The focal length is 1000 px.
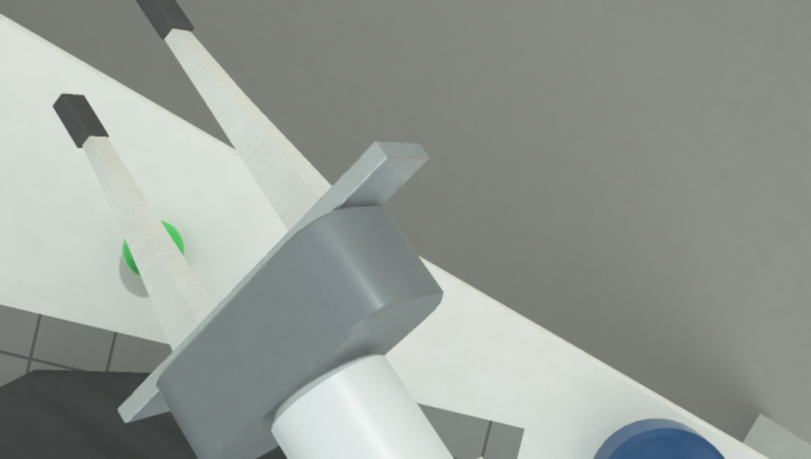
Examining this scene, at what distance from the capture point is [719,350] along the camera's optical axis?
4.590ft

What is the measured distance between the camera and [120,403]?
585mm

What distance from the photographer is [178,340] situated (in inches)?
12.65

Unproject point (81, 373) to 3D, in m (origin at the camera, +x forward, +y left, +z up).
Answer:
(0.668, 0.217, -0.096)

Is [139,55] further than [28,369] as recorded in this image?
Yes

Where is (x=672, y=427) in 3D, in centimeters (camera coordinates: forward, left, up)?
(65.0, -17.4, -12.9)

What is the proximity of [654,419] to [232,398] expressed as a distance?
44.9 cm

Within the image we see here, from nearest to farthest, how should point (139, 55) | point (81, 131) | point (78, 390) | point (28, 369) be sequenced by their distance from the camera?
point (81, 131) → point (78, 390) → point (28, 369) → point (139, 55)

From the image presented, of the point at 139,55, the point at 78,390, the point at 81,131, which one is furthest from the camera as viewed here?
the point at 139,55

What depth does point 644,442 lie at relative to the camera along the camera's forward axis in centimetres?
64.5

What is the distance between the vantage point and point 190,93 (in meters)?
1.381

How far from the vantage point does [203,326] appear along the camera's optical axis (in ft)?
1.009

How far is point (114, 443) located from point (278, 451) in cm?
8.3

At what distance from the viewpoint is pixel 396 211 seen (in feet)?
4.557

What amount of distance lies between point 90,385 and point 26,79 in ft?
0.688

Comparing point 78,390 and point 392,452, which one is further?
point 78,390

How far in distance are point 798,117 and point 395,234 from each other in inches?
48.58

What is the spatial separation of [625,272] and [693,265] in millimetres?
95

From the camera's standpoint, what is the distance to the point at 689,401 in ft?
4.601

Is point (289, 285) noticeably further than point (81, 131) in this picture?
No

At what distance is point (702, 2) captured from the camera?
4.515 ft

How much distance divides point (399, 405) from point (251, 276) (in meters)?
0.059

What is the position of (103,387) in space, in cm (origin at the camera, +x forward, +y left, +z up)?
(62.6, 18.9, -9.9)
